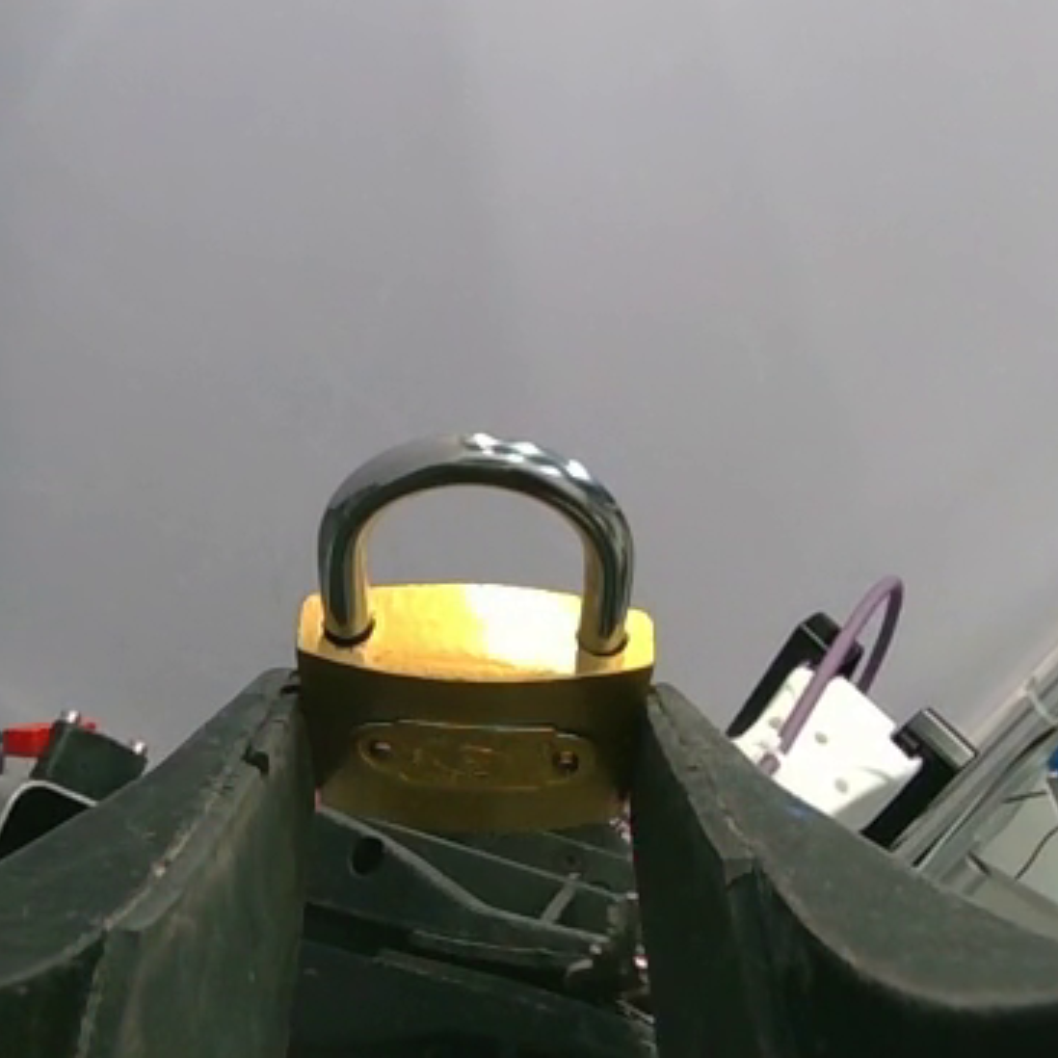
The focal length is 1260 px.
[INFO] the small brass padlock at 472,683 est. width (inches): 1.5
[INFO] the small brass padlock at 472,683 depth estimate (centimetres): 12.9
